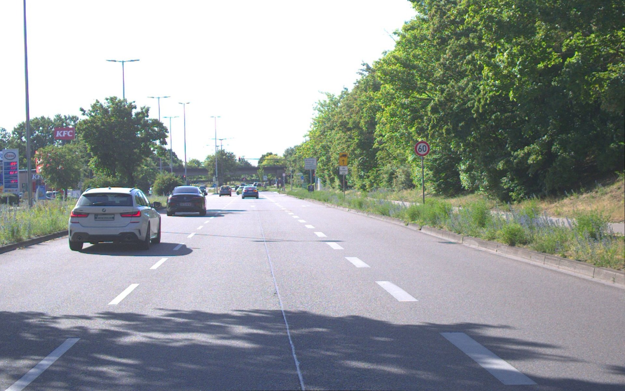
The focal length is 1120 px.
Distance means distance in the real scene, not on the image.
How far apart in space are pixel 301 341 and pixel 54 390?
3.15 metres

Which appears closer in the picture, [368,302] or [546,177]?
[368,302]

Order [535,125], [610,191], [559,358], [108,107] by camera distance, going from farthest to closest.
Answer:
1. [108,107]
2. [535,125]
3. [610,191]
4. [559,358]

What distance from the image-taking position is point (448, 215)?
34641 mm

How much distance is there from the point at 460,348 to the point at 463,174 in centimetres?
5259

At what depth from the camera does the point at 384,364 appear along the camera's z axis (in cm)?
945

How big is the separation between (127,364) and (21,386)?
1180 millimetres

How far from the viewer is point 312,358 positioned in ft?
32.1

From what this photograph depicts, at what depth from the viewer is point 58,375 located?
8960 millimetres

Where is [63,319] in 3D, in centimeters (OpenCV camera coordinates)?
(-278, 144, 1261)

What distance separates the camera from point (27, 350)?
403 inches

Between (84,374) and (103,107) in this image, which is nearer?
(84,374)

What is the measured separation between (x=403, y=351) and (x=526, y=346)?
1241mm

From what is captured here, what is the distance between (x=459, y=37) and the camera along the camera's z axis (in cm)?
4777

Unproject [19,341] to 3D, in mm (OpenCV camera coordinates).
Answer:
(-2843, 1458, 10903)

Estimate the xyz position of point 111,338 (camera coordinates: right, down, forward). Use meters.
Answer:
(-1.97, 1.44, 11.03)

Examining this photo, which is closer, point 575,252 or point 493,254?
point 575,252

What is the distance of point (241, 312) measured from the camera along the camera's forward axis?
43.5 feet

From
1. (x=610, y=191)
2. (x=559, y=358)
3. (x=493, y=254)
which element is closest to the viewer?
(x=559, y=358)

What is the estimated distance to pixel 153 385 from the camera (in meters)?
8.50

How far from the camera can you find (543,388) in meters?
8.34

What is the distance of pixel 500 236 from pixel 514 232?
2370 millimetres

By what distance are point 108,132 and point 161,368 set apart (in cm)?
5796
